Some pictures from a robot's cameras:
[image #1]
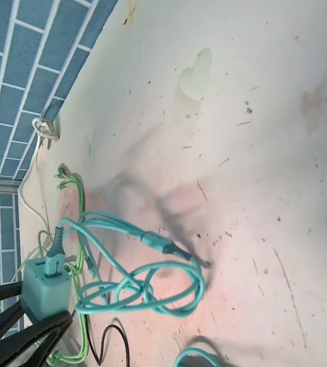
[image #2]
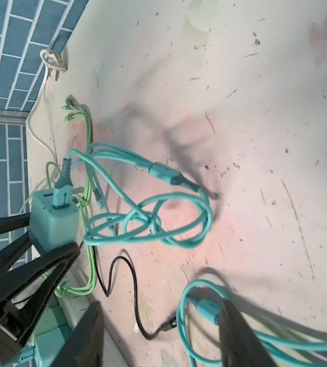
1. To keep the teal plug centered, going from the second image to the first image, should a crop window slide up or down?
Down
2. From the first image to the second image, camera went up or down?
Down
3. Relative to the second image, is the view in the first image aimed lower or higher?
Higher
